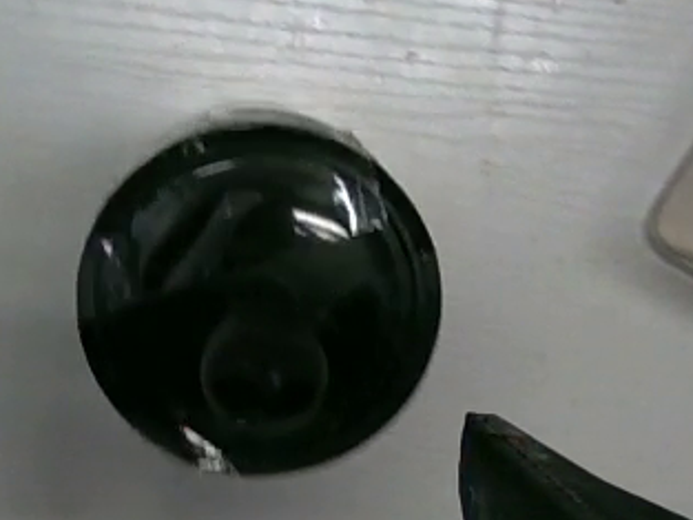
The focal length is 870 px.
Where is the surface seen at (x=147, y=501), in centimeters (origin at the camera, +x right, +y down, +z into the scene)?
(-6.2, 7.5, 26.2)

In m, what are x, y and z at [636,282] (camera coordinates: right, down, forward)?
(0.085, 0.007, 0.269)

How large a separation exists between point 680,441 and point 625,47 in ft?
0.399

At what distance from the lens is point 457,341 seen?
0.872 feet

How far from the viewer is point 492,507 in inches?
5.07

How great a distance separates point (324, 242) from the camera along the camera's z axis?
132 millimetres

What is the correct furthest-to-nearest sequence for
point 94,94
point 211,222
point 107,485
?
1. point 107,485
2. point 94,94
3. point 211,222

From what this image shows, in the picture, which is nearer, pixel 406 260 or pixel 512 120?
pixel 406 260

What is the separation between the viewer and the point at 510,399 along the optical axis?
0.271 meters

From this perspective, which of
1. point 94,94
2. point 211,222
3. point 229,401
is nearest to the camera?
point 229,401

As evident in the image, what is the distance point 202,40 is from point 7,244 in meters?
0.080

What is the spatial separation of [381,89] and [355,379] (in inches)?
5.08

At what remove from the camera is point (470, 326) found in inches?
10.45

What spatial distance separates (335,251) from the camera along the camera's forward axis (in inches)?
5.21

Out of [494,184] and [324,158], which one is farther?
[494,184]

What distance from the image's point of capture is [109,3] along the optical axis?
0.236 metres

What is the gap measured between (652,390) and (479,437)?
15.6cm

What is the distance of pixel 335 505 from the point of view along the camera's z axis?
0.270 m

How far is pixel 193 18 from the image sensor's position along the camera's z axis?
23.9 cm

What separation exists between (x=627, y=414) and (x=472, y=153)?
96 mm

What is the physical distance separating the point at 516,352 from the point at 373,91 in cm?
8.9

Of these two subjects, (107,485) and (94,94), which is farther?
(107,485)

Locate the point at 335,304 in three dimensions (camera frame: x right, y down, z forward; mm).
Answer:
(-2, 7, 132)
